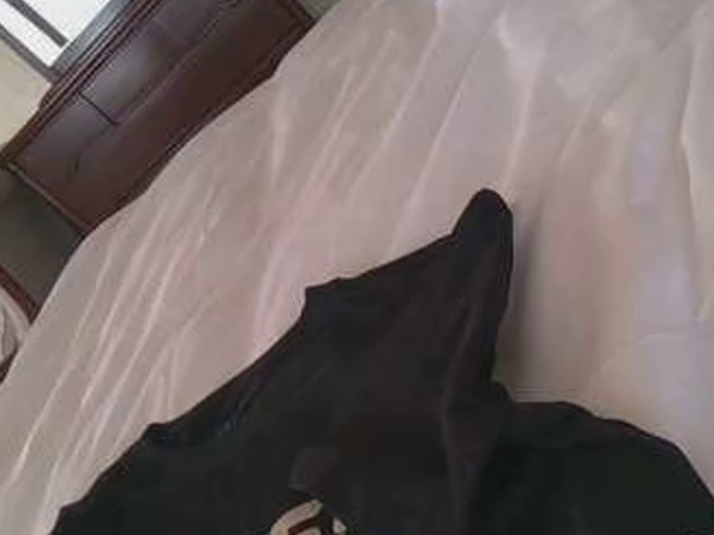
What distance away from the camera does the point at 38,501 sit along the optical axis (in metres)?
0.817

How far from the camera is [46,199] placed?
323.8cm

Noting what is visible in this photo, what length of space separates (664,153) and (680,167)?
2.0cm

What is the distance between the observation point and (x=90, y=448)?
77.0 centimetres

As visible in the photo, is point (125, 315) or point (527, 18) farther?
point (125, 315)

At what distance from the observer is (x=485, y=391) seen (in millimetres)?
380

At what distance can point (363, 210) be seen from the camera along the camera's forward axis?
688 millimetres

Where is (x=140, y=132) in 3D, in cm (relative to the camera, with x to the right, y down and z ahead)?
(-75.0, -46.7, 315.1)

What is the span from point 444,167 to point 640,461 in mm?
383

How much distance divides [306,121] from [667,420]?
0.815m

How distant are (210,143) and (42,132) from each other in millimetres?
1902

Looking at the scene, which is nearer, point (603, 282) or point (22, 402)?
point (603, 282)

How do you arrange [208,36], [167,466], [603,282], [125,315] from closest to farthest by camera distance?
[603,282], [167,466], [125,315], [208,36]

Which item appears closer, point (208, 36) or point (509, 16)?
point (509, 16)

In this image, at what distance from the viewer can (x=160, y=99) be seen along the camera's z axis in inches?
122.43

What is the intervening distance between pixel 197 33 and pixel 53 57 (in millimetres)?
749

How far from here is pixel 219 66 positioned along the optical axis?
3082 mm

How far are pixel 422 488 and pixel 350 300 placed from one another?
235mm

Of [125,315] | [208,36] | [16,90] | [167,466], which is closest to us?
[167,466]

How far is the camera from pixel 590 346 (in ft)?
1.247

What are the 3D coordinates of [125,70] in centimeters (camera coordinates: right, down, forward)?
(-77.6, -65.8, 306.7)

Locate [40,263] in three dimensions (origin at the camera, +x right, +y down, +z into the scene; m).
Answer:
(-1.148, -0.007, 3.253)

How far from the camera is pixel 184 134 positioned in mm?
3160
